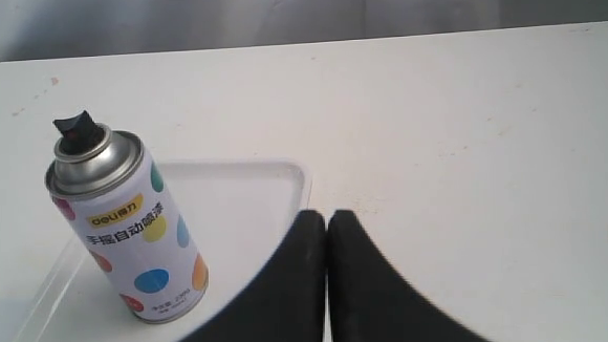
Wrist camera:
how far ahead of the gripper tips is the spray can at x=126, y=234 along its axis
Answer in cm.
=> 17.2 centimeters along the approach axis.
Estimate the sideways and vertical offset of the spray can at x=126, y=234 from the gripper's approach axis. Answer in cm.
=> You'd move 11.6 centimeters to the left and 9.3 centimeters down.
